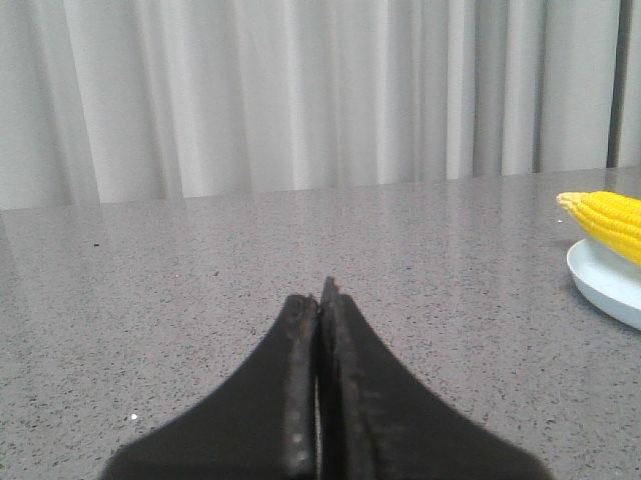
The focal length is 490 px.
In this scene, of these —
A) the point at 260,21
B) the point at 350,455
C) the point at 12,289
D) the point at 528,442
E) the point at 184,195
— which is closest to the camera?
the point at 350,455

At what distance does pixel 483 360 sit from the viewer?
0.970ft

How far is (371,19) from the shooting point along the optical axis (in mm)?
703

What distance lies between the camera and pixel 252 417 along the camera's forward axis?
2.61 inches

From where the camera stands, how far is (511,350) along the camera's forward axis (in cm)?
30.4

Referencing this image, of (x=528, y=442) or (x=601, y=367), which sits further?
(x=601, y=367)

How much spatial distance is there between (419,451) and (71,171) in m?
0.80

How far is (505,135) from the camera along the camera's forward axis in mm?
765

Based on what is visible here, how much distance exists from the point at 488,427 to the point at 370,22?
1.967 ft

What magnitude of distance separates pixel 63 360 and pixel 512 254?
1.218 ft

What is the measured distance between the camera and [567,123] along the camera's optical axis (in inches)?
30.06

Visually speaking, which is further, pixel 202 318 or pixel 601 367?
pixel 202 318

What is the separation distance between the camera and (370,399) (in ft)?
0.24

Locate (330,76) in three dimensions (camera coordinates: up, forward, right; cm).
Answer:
(20.8, 72.5, 1.3)

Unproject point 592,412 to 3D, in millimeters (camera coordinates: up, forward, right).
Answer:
(-98, 248, 136)

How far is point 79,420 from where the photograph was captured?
26.8cm

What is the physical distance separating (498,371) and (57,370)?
27.3cm

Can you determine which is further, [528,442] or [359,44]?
[359,44]

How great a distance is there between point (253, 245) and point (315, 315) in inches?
16.48

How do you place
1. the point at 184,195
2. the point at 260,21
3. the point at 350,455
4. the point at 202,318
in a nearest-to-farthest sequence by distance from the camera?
the point at 350,455
the point at 202,318
the point at 260,21
the point at 184,195

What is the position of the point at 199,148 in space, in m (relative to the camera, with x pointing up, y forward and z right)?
(0.103, 0.733, -0.181)

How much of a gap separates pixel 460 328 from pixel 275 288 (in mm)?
156

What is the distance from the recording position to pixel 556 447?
228mm
